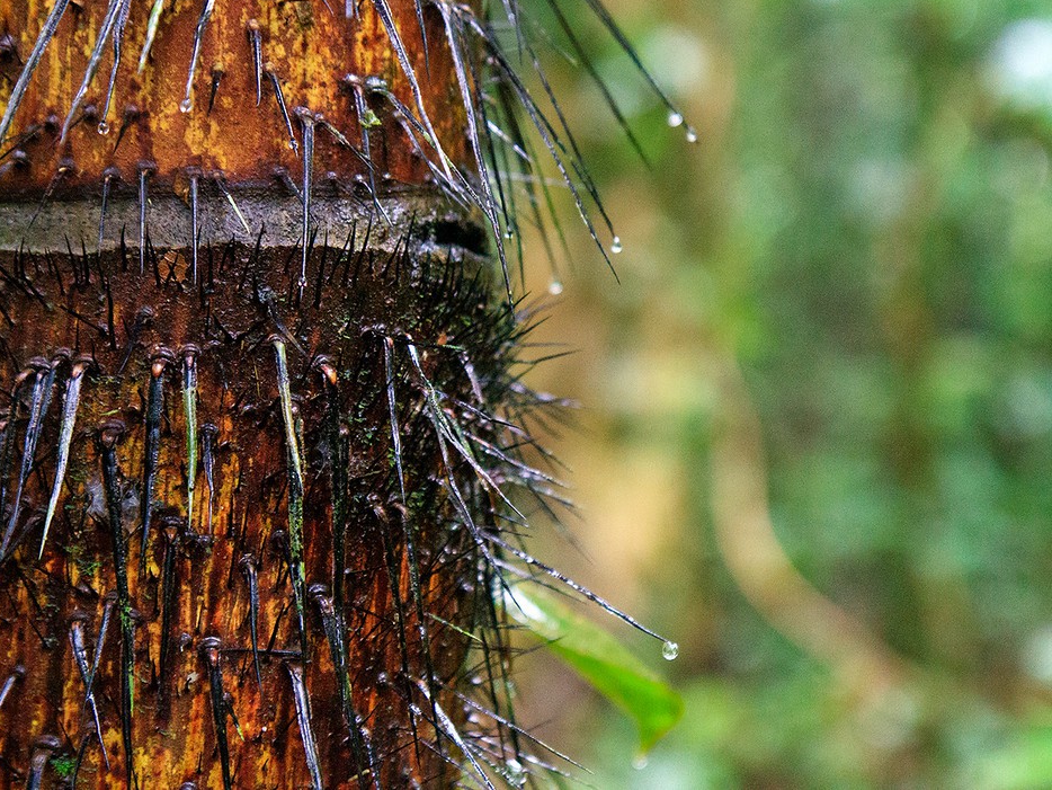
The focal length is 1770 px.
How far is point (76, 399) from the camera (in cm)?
31.0
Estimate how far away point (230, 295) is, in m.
0.315
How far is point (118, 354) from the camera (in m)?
0.315
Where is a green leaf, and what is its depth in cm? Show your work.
Position in the image: (602, 662)
Edges: (515, 587), (675, 726)
Size in pixels = sqrt((675 - 515)**2 + (726 - 587)**2) = 212 px
Actual size ~ 5.1 cm
Depth = focal length * actual size / size in pixels = 1770 * 5.1 / 212 = 42.6 cm
